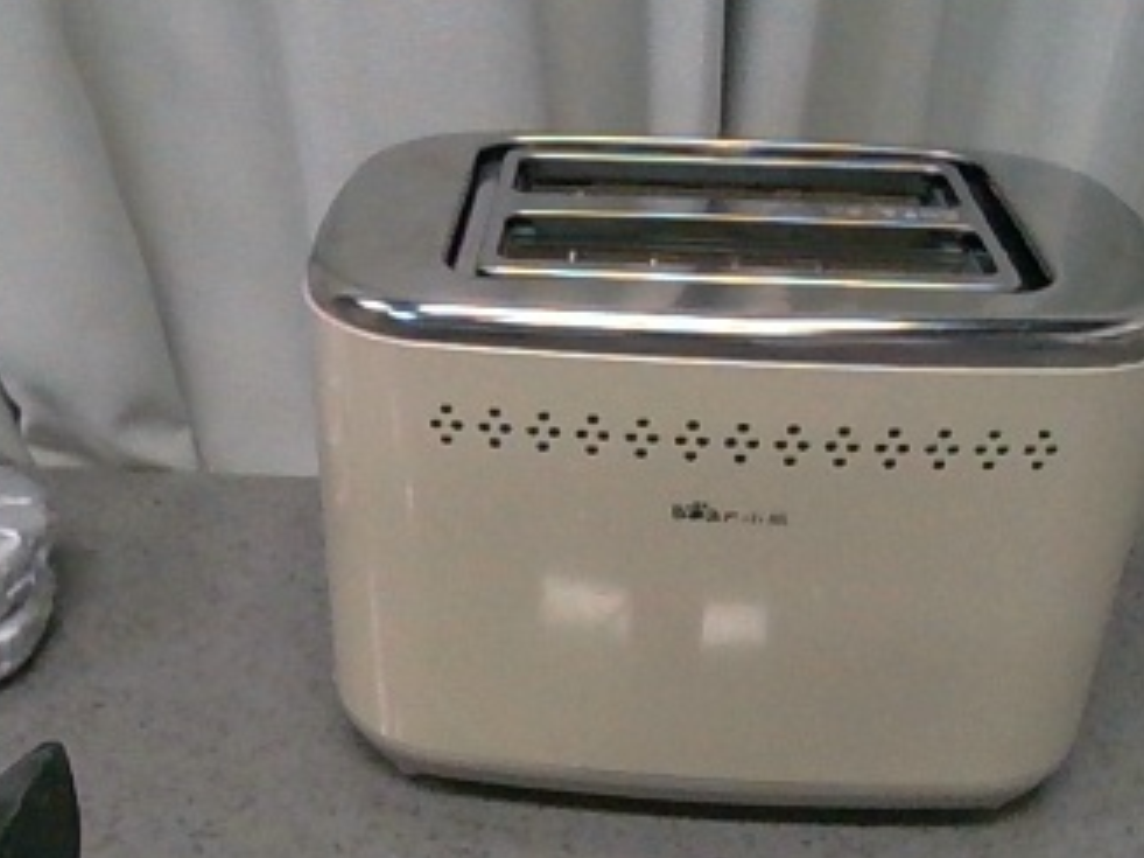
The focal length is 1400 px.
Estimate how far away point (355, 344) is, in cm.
37.7
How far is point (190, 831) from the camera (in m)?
0.45
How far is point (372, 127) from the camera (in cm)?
55.1
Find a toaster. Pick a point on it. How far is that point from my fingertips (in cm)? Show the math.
Where the fingertips would meet: at (618, 780), depth: about 10.0 cm
Toaster: at (736, 453), depth: about 38.1 cm
Forward = object depth - fingertip depth = 38.1 - 10.0 = 28.1 cm
Right of the fingertips: about 5.4 cm
Down from the fingertips: about -2.6 cm
Total distance = sqrt(forward^2 + right^2 + down^2) = sqrt(28.1^2 + 5.4^2 + (-2.6)^2) = 28.7 cm
